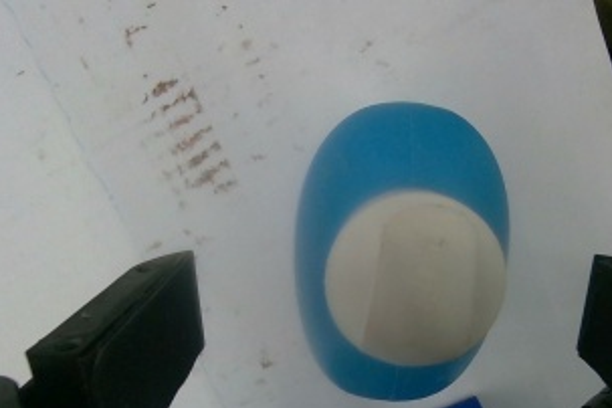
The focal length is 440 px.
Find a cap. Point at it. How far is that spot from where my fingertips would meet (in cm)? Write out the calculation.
Where the fingertips would meet: at (383, 272), depth ≈ 11.4 cm
Cap: at (417, 275), depth ≈ 7.2 cm
Ahead = object depth - fingertip depth = 7.2 - 11.4 = -4.2 cm
Right of the fingertips ≈ 0.2 cm
Down from the fingertips ≈ -0.2 cm
Total distance = √(ahead² + right² + down²) = √((-4.2)² + 0.2² + (-0.2)²) = 4.2 cm
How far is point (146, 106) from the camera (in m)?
0.259
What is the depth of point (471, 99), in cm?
25.7
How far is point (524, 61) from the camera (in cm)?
25.2
